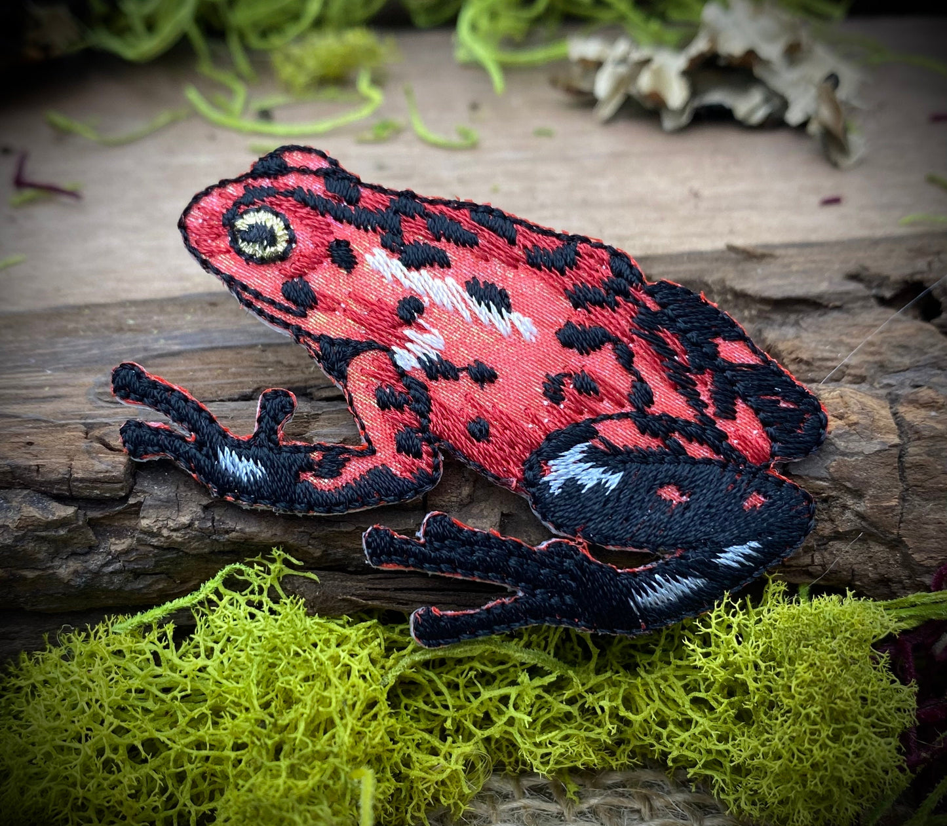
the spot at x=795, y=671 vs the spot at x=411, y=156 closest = The spot at x=795, y=671.
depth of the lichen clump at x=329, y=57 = 21.6cm.
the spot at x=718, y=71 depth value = 20.6cm.
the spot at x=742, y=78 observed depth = 20.6cm.
